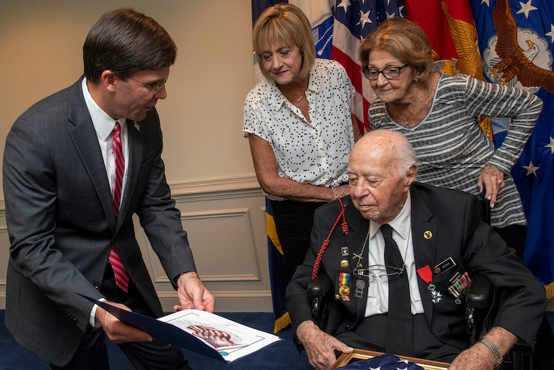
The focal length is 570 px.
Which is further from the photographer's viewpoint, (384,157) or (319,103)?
(319,103)

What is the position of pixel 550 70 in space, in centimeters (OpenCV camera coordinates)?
(153, -64, 319)

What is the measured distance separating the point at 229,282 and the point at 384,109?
2.36 m

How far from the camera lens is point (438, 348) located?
206 centimetres

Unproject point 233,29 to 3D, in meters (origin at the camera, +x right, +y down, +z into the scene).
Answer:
(-0.31, -1.10, 4.07)

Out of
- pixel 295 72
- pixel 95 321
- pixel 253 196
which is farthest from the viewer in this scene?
pixel 253 196

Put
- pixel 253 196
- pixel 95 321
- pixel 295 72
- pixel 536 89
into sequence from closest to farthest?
1. pixel 95 321
2. pixel 295 72
3. pixel 536 89
4. pixel 253 196

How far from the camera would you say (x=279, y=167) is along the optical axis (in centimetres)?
286

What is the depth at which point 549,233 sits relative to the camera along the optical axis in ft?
11.0

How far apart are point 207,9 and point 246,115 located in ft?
5.40

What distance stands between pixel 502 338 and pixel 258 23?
1712 millimetres

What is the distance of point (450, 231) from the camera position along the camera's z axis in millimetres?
2158

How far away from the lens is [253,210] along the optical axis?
427cm

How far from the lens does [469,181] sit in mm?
2482

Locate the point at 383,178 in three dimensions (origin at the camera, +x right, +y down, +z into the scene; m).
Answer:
(0.39, -0.02, 2.12)

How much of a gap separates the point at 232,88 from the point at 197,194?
86 cm

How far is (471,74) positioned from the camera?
322 centimetres

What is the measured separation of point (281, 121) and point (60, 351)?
55.1 inches

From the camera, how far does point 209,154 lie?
14.3 feet

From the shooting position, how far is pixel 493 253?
83.4 inches

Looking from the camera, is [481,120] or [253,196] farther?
[253,196]

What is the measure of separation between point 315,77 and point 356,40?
2.80 feet

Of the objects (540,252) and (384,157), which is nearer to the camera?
(384,157)
